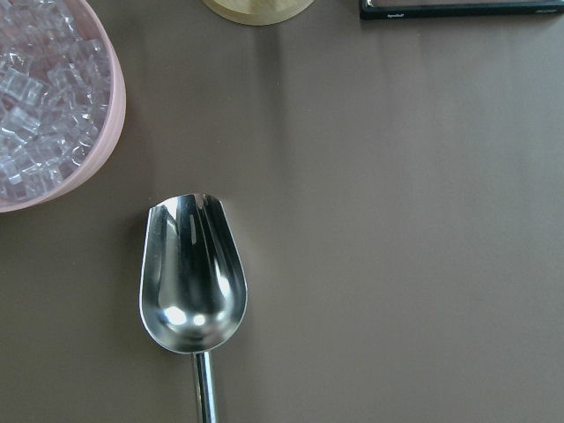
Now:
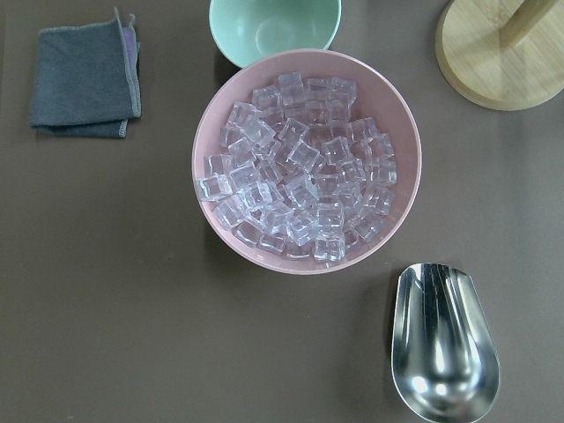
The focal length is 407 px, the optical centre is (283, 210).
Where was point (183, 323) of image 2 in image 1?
out of view
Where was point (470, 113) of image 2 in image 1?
[224, 31]
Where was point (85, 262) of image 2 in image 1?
out of view
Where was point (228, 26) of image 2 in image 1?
out of view
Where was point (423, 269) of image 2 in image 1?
[180, 201]
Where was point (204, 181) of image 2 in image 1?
out of view
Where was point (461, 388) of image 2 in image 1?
[217, 316]
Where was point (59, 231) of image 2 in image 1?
out of view
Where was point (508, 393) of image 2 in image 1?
[278, 316]
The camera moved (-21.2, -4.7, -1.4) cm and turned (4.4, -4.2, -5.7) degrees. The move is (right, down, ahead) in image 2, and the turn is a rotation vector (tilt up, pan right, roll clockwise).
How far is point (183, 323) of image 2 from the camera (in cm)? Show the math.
In image 1: out of view, so can't triangulate
Depth by eye ≈ 44.2 cm
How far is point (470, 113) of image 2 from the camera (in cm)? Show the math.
In image 1: (224, 31)
Lens distortion: small
Corrected for the turn = (224, 31) rotated by (-4.4, 4.2, 5.7) degrees = (271, 65)
Parallax in x = 271 - 470 = -199 px
Pixels from centre = 271 - 283 = -12 px
Depth = (focal length * move right - pixels from centre * move ahead) / parallax = (407 * (-21.2) - (-12) * (-1.4)) / (-199) = (-8628.4 - 16.8) / (-199) = -8645.2 / (-199) = 43.4 cm
